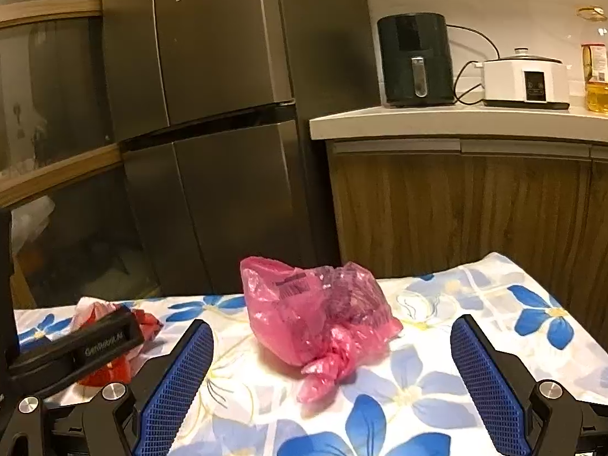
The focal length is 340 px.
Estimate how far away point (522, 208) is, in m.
0.646
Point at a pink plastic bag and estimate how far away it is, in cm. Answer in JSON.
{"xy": [325, 319], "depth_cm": 22.8}
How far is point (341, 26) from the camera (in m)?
0.894
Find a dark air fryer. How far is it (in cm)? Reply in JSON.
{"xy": [417, 67], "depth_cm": 86.4}
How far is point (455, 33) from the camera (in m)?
0.989
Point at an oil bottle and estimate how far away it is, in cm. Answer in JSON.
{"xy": [599, 74], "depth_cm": 66.7}
